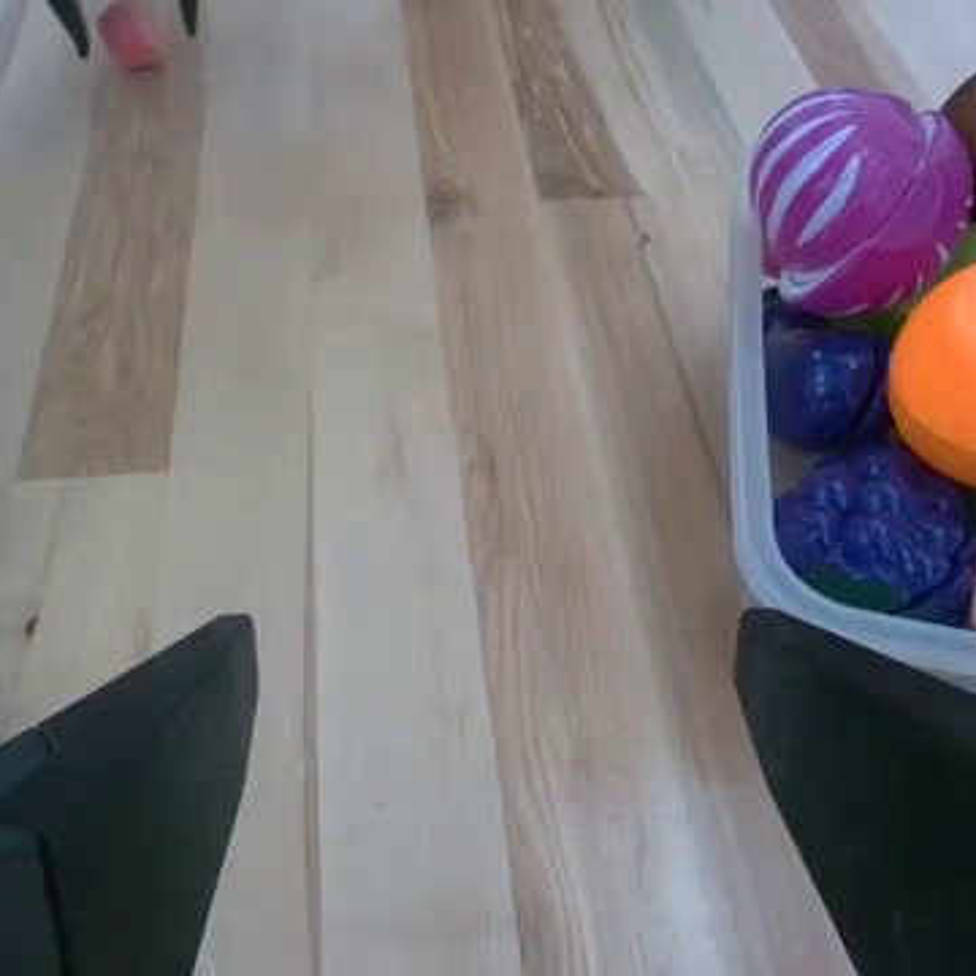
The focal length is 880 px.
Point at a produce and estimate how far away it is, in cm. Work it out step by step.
Pixel: (860, 172)
Endpoints: (862, 93), (862, 310)
Apparent span = 310 - 93 = 217 px
True span ≈ 5.3 cm
Distance = focal length · true span / apparent span = 880 · 5.3 / 217 = 21.5 cm
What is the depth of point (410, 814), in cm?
20.9
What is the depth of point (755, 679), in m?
0.101
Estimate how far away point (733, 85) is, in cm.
37.8
